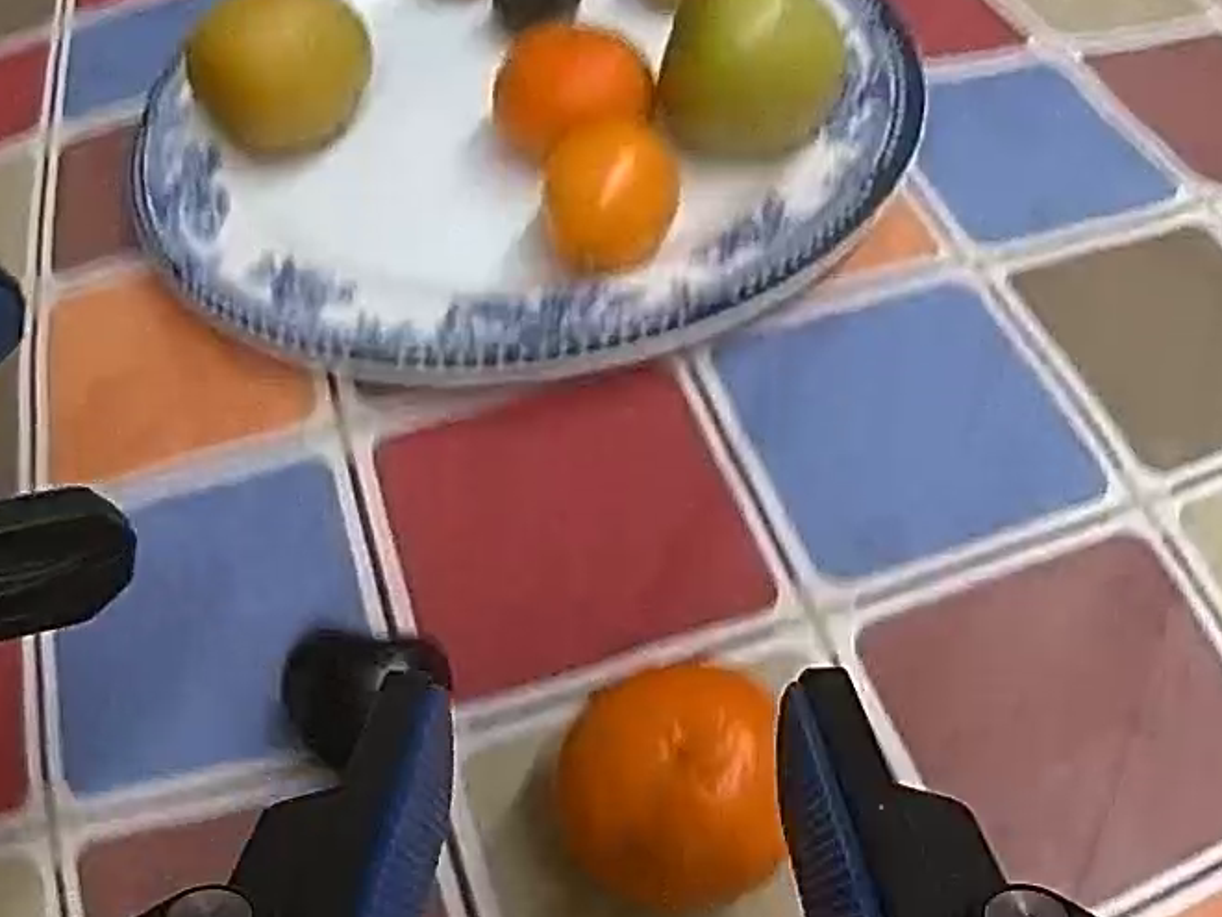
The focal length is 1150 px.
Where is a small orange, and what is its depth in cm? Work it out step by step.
Position in the image: (611, 178)
Opposite edges: (611, 119), (611, 271)
Apparent span = 271 - 119 = 152 px
Physical span ≈ 3.6 cm
Depth = focal length × physical span / apparent span = 1150 × 3.6 / 152 = 27.2 cm
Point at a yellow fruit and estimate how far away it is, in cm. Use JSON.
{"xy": [282, 52], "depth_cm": 27.8}
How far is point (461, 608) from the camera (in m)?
0.220
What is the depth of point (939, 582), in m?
0.216
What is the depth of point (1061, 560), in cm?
21.7
